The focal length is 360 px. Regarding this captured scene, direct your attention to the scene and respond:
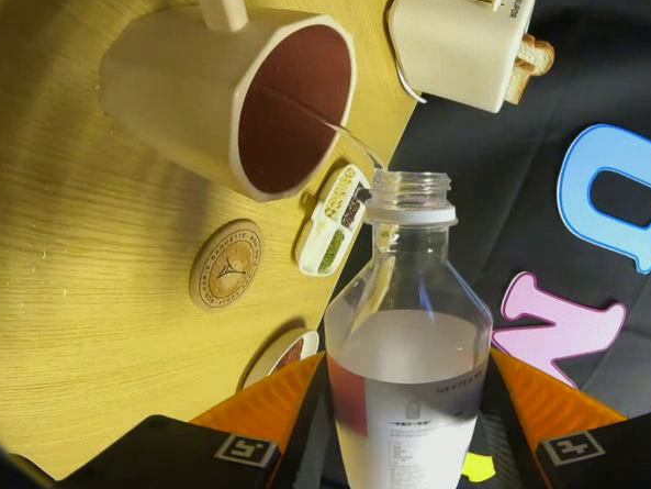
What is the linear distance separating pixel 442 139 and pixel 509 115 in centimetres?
15.1

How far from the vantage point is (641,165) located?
51.1cm

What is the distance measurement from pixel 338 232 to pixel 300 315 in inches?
5.09

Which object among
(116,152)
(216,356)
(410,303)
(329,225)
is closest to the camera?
(410,303)

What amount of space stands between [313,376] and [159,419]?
0.063 metres

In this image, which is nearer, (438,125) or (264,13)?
(264,13)

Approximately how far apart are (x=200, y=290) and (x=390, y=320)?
181 mm

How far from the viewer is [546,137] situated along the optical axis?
0.582 m

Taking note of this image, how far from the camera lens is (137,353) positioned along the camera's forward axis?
8.41 inches

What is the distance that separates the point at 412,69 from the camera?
0.406m

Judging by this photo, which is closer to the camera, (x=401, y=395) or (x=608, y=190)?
(x=401, y=395)

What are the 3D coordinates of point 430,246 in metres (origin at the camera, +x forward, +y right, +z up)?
(0.108, 0.032, -0.001)

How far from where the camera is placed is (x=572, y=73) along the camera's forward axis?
546 millimetres

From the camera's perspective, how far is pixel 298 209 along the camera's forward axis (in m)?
0.336

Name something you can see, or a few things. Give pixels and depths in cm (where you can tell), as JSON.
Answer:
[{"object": "engraved emblem", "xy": [226, 264], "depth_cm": 26.4}, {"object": "light wooden tabletop", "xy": [31, 235]}, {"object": "white label", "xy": [416, 434], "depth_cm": 10.5}]

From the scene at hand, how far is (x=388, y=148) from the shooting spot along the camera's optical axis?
0.535 metres

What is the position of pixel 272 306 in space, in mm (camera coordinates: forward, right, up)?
(366, -56, -73)

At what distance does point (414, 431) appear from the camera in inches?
4.11
